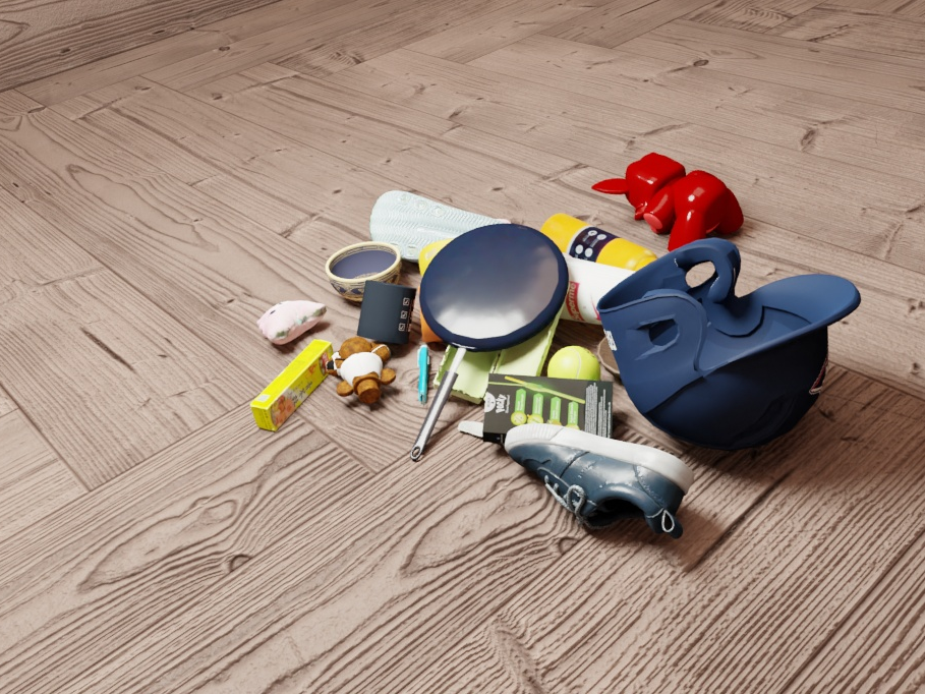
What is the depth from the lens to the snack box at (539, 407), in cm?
109.3
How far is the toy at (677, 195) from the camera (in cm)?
143.9
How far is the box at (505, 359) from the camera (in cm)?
119.7
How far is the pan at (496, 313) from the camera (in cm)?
117.5
